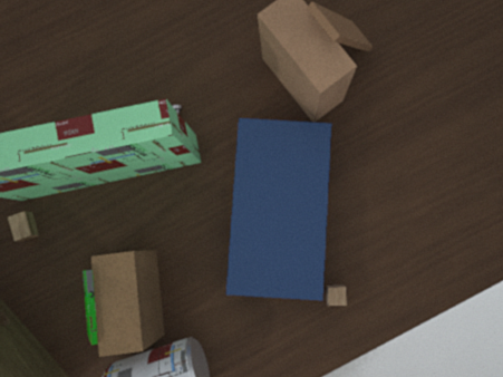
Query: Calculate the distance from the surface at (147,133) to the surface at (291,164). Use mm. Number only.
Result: 181
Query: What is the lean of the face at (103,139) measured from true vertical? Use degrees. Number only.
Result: 90
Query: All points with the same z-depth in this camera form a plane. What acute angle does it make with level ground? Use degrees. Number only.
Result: 9
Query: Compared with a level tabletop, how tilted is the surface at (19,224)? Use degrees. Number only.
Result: 0
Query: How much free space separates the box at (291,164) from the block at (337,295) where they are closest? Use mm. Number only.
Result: 7
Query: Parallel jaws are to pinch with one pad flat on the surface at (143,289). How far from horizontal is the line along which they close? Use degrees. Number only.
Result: 0
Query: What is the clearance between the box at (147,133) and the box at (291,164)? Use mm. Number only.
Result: 53
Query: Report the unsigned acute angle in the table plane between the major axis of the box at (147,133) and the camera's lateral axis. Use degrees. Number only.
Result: 12
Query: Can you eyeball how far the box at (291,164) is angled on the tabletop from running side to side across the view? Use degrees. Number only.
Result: 86
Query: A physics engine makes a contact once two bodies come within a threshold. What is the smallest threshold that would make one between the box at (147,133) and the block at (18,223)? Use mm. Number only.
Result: 19
